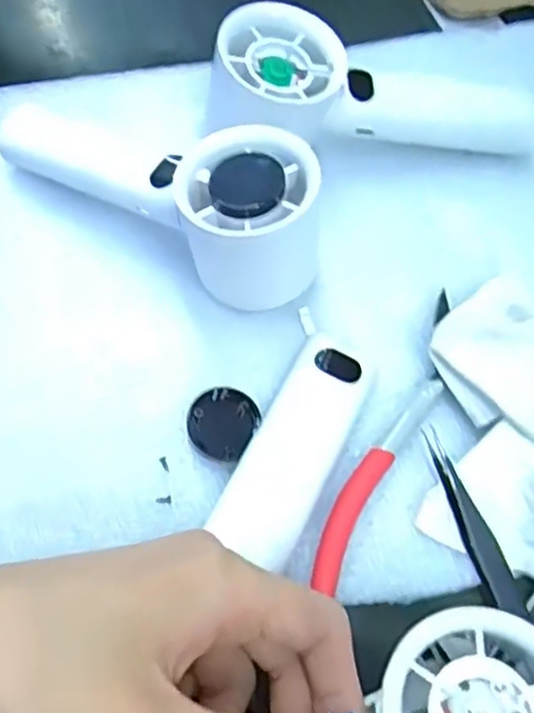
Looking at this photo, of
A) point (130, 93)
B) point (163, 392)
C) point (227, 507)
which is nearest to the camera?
point (227, 507)

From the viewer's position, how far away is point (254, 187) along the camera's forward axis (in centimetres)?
25.5

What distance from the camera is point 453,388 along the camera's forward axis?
27.1 cm

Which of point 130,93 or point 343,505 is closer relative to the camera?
point 343,505

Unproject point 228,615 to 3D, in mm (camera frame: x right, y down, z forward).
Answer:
(-11, 72, 183)

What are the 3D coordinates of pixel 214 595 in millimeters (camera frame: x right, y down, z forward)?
(-15, 66, 182)

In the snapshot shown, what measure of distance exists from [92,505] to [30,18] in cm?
28.7

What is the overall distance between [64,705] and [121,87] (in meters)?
0.282

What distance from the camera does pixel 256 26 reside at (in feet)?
0.941

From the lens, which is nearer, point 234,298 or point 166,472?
point 166,472

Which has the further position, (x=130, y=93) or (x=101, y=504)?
(x=130, y=93)

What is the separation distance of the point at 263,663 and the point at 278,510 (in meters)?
0.055

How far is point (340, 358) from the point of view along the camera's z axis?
272 mm

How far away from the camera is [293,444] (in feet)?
0.849

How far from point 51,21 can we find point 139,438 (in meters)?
0.257

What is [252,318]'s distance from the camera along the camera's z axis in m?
0.286

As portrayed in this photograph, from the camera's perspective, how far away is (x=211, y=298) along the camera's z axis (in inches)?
11.33

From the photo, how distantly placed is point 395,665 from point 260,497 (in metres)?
0.074

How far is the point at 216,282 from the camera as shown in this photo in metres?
0.288

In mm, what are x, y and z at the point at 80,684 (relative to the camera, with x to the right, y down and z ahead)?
(-48, 84, 167)

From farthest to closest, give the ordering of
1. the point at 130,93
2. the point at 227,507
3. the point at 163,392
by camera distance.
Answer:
1. the point at 130,93
2. the point at 163,392
3. the point at 227,507

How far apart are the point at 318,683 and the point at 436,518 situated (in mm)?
86

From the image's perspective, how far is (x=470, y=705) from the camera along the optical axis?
0.202 meters
